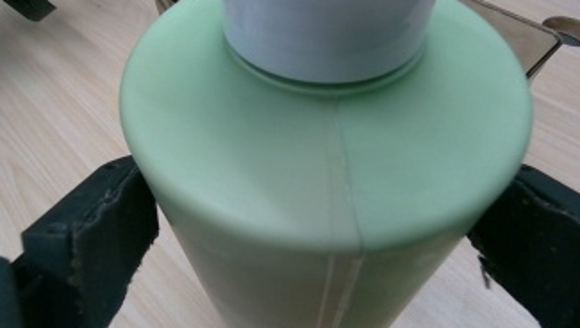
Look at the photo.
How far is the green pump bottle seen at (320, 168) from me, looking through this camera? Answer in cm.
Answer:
Approximately 5.8 cm.
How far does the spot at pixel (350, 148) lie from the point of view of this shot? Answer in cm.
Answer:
Approximately 5.9 cm.
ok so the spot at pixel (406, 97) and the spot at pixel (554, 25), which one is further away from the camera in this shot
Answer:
The spot at pixel (554, 25).
